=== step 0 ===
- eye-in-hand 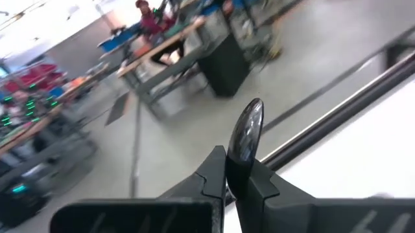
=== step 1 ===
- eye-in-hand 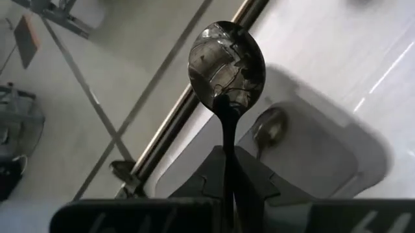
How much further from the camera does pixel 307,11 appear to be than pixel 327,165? approximately 0.05 m
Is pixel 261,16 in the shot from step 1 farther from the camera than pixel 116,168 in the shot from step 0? no
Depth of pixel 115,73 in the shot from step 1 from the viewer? approximately 1.99 m
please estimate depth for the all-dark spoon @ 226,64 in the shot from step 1 approximately 0.10 m
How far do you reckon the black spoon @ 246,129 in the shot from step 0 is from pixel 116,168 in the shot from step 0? approximately 2.73 m
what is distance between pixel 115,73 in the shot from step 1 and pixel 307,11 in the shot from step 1 approximately 2.01 m
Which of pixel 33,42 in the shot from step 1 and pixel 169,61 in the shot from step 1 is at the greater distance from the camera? pixel 33,42 in the shot from step 1
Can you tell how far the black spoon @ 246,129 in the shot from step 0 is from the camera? approximately 0.08 m
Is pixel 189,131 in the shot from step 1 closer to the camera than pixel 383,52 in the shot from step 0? yes
